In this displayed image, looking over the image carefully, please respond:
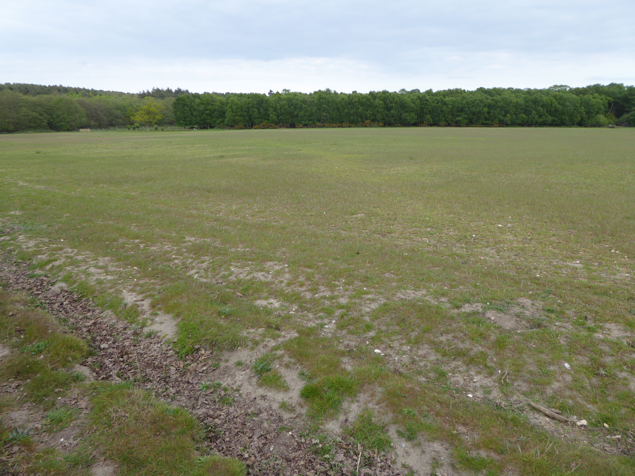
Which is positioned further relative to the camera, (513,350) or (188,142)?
(188,142)

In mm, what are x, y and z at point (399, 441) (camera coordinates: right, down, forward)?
(992, 2473, 4340)

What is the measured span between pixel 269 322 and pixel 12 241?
32.5 ft

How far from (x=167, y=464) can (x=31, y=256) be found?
29.2ft

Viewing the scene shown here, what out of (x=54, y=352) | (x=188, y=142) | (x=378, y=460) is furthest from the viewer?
(x=188, y=142)

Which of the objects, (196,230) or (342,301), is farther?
(196,230)

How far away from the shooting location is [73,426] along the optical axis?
4.52 metres

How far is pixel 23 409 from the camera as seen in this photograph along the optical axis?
479cm

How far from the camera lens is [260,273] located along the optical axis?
28.5ft

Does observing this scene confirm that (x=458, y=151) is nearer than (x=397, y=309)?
No

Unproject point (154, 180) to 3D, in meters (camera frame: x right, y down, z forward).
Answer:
(-9.97, -3.53, 21.80)

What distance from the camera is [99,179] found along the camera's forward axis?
21953mm

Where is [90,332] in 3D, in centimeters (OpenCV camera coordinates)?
(-430, 179, 675)

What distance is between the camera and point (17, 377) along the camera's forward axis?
5.41 meters

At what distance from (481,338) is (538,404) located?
1394mm

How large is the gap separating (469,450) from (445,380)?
3.89 feet

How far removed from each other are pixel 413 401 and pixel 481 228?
913 centimetres

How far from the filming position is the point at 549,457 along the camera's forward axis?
4.05m

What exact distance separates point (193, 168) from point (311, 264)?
20.6m

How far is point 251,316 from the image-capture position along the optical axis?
6.88m

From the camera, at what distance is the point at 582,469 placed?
12.9ft

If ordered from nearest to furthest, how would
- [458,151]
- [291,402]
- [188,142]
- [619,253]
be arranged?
1. [291,402]
2. [619,253]
3. [458,151]
4. [188,142]

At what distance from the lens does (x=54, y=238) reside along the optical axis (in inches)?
442
